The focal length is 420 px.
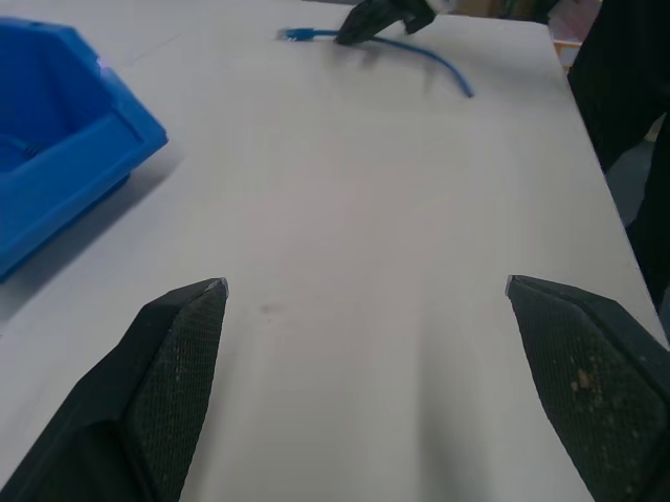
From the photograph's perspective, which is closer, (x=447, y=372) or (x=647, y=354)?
(x=647, y=354)

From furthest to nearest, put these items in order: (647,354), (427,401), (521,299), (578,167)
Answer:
(578,167)
(427,401)
(521,299)
(647,354)

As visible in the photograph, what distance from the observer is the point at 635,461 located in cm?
6.0

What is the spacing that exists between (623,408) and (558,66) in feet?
1.603

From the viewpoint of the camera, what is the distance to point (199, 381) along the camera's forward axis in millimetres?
81

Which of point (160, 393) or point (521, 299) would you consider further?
point (521, 299)

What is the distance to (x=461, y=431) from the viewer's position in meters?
0.145

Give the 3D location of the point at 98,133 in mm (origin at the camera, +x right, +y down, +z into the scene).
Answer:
(-116, -59, 200)

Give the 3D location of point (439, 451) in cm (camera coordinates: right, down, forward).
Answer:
(3.6, 6.8, 14.0)

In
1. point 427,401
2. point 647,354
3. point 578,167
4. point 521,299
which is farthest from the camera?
point 578,167

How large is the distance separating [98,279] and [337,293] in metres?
0.112

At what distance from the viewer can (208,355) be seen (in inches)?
3.45

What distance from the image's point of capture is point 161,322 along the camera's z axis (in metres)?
0.071

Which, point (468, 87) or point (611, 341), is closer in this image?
point (611, 341)

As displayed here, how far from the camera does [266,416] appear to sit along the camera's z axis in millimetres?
141

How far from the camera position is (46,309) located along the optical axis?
17.8 centimetres

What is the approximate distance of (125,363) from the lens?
63 mm

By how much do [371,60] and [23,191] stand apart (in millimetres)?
328

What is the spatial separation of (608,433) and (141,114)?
0.241 m

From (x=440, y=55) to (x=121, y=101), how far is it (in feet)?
1.050

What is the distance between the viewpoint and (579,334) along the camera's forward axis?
0.073 metres

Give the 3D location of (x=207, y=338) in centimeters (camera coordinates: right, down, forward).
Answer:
(-2.7, 1.8, 8.7)
